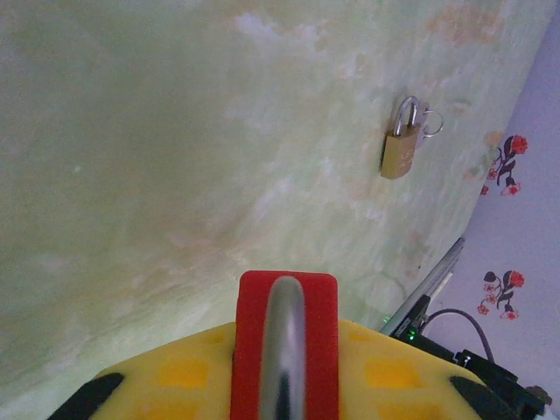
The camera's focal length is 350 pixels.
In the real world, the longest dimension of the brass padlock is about 43 millimeters.
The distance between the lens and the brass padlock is 175 millimeters.
